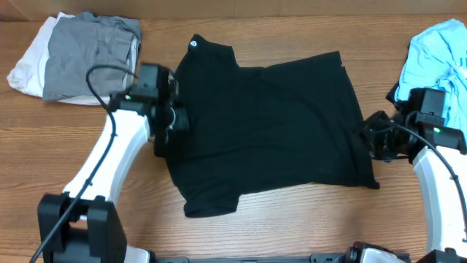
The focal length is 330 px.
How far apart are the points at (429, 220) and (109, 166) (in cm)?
46.3
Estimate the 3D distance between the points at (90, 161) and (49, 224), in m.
0.097
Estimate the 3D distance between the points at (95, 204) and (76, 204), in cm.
3.1
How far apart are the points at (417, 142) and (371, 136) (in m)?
0.161
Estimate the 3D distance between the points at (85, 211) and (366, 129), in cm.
55.3
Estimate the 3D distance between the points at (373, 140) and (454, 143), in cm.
19.0
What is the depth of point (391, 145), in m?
0.658
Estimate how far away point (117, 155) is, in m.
0.487
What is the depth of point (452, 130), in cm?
54.2
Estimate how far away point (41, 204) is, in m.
0.417
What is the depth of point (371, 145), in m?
0.710
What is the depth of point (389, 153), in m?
0.718
